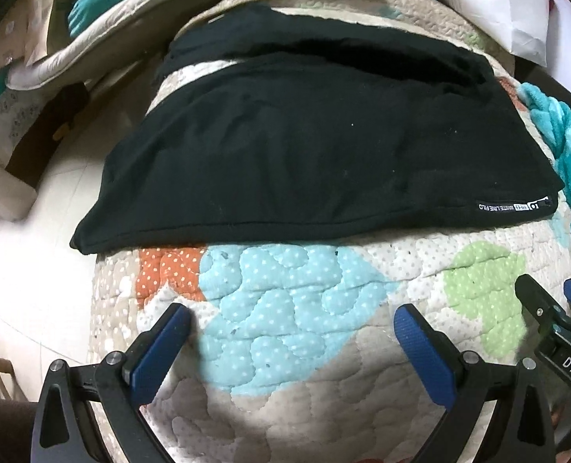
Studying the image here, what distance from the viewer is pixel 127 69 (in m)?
0.888

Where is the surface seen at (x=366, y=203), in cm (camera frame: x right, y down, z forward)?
(4.2, -1.5, 12.1)

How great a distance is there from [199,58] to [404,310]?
0.300 m

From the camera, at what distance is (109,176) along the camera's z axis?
0.534 ft

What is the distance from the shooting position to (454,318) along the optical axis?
102 mm

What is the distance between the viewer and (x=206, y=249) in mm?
119

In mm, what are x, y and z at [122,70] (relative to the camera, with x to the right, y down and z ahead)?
(-920, -902, 889)

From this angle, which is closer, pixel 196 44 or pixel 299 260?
pixel 299 260

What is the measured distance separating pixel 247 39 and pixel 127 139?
15.3 centimetres

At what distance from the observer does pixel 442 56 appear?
0.179 meters

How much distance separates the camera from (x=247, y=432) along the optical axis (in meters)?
0.079

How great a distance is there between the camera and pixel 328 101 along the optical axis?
0.158m

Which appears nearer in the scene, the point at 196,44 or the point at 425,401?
the point at 425,401

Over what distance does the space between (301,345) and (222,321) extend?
0.124ft

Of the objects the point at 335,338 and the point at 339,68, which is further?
the point at 339,68

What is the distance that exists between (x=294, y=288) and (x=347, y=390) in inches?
2.16

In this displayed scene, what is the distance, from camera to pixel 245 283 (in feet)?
0.364

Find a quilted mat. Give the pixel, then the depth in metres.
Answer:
(285, 304), 0.107 metres
